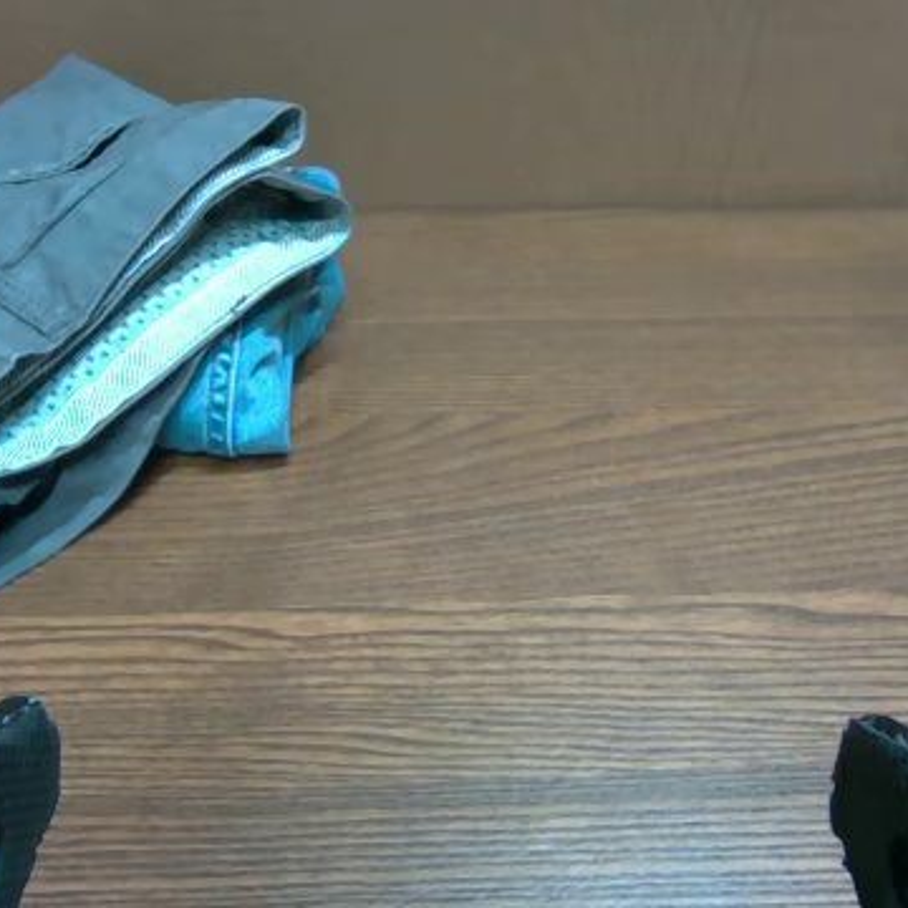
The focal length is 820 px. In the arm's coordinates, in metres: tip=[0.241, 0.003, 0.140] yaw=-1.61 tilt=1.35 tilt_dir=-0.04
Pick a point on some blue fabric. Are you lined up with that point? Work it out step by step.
Blue fabric: pixel (233, 414)
Going straight down, the gripper lands: below the picture
Error right in the picture ≈ -0.093 m
Error up in the picture ≈ 0.240 m
Picture right, in the arm's axes = (cos(yaw), sin(yaw)) = (cos(-1.61), sin(-1.61)) = (-0.039, -0.999)
Picture up, in the arm's axes = (-sin(yaw), cos(yaw)) = (0.999, -0.039)
Move = error right × picture right + error up × picture up = -0.093 × (-0.039, -0.999) + 0.240 × (0.999, -0.039) = (0.243, 0.084) m
Goal = tip + move = (0.241, 0.003) + (0.243, 0.084) = (0.484, 0.087) m
Length of the move = √(0.243² + 0.084²) = 0.257 m
Lined up (within 0.02 m)? 0.257 ≥ 0.02, so no
